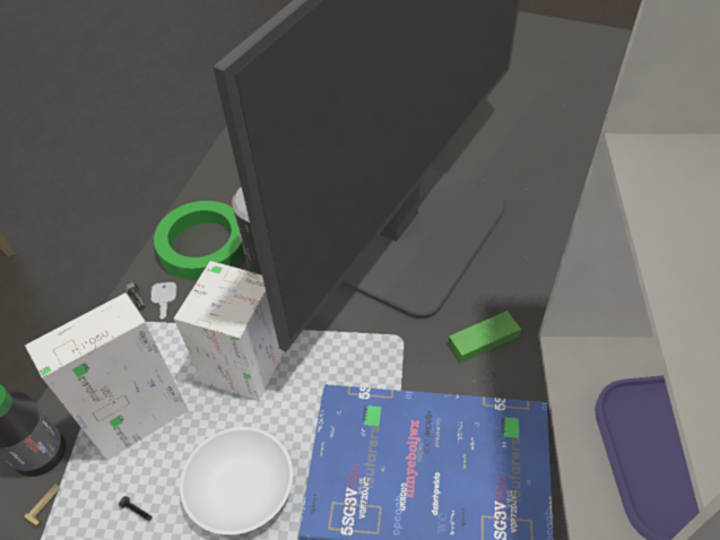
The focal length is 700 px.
How far does the camera sit from the hex key located at (x=40, y=506)?
1. 66.8 cm
2. 321.2 cm
3. 146.5 cm
4. 30.5 cm
1. 66.8 cm
Please report the distance between the lens and the bowl located at (x=236, y=480).
1. 143.2 cm
2. 46.6 cm
3. 67.7 cm
4. 98.5 cm
3. 67.7 cm
is the camera less than 40 cm away from the bottle located at (x=17, y=429)
1. Yes
2. No
2. No
Need depth of the spot at (x=328, y=524) from the camera.
1. 155.2 cm
2. 99.1 cm
3. 63.3 cm
3. 63.3 cm
which of the spot at (x=411, y=221) and the spot at (x=16, y=36) does the camera see from farther away
1. the spot at (x=16, y=36)
2. the spot at (x=411, y=221)
1. the spot at (x=16, y=36)
I want to know how far the spot at (x=577, y=175) is from the camera.
1. 92.9 cm
2. 391.6 cm
3. 804.1 cm
4. 190.7 cm
1. 92.9 cm
